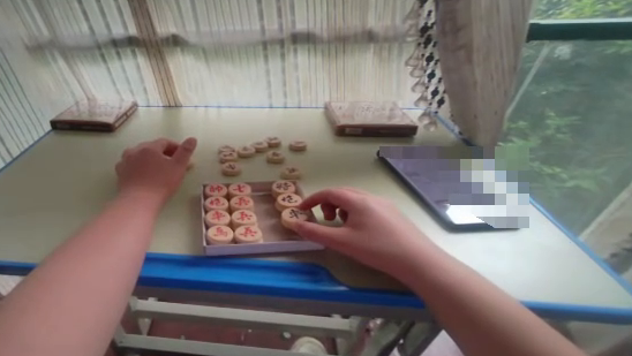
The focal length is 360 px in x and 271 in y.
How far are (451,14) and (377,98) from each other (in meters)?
0.248

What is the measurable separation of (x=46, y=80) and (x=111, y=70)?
0.127m

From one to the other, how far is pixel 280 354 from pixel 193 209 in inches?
23.55

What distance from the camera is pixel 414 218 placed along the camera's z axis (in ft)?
1.458

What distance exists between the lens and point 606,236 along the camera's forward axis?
0.962 meters

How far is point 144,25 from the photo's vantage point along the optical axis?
483mm

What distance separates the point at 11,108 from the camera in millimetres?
503

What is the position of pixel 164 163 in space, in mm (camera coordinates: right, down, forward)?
(-169, -20, 377)

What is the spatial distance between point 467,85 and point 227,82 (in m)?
0.353

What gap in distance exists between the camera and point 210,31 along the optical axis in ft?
1.627

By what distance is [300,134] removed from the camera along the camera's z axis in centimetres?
63.4

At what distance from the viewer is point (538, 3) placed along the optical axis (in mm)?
5069

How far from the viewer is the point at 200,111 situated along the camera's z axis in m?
0.658

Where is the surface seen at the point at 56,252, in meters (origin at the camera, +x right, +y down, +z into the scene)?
(-0.206, 0.083, 0.257)

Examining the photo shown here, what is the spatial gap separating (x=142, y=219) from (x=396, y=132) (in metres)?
0.430

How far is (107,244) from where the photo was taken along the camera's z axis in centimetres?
28.5

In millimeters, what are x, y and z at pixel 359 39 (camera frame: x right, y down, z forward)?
(64, -290, 577)
